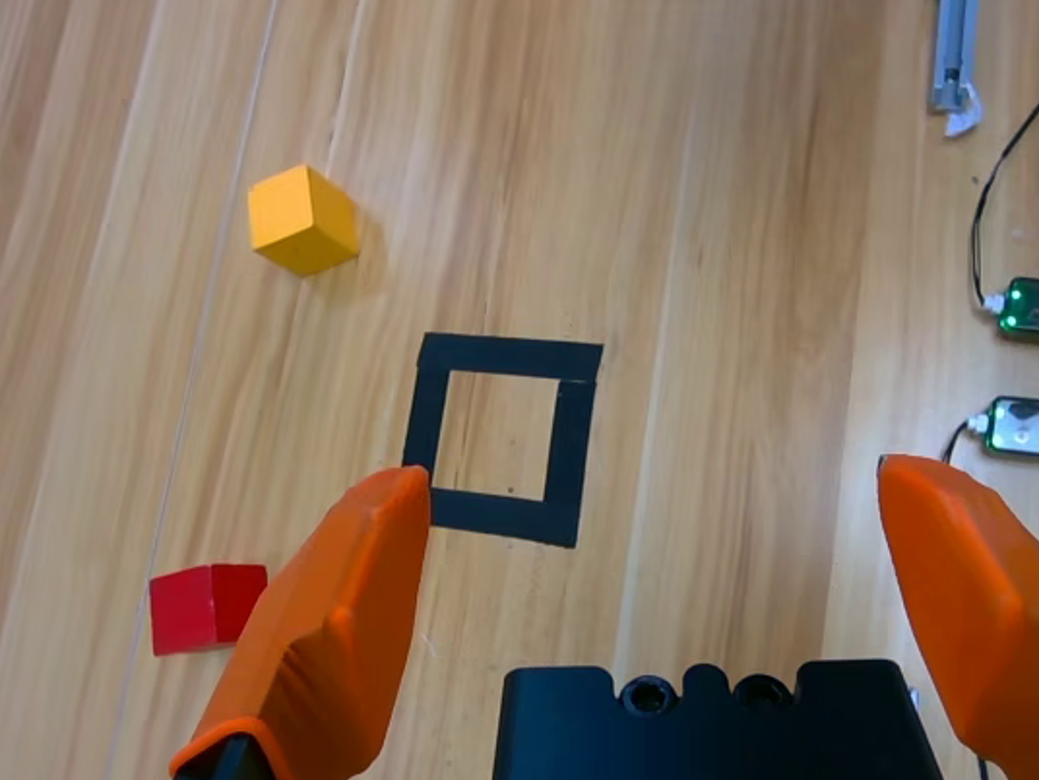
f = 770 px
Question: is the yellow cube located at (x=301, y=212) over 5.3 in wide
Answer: No.

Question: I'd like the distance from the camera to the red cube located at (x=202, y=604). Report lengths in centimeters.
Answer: Estimated at 37.7 cm.

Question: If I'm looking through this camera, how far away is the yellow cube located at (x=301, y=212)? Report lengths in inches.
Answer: It's about 15.7 in away.

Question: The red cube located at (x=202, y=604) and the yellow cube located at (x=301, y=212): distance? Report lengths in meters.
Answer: That's roughly 0.207 m.

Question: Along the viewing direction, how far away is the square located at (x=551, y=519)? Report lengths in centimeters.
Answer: It's roughly 37.4 cm from the lens.

